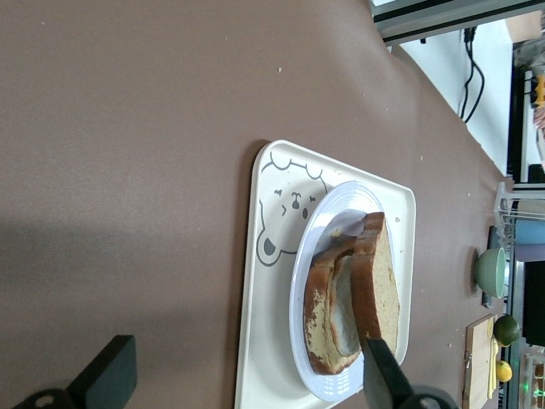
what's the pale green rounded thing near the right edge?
It looks like a small bowl.
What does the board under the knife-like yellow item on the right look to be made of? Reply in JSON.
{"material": "wood"}
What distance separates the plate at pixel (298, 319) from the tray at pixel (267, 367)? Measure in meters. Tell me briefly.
approx 0.059 m
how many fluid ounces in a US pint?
There are 16 US fluid ounces in a US pint.
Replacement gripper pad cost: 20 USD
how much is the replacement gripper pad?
The replacement gripper pad costs 20 USD.
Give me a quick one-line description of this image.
A gripper's view of a brown tabletop shows slices of bread on a round plate, set on a tray with a cartoon animal face, with a bowl and other items off to the right.
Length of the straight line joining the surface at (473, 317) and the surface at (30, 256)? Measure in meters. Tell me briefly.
About 1.080 m, straight-line.
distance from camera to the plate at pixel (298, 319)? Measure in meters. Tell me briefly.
Roughly 0.327 m.
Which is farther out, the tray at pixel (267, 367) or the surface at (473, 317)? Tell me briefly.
Probably the surface at (473, 317).
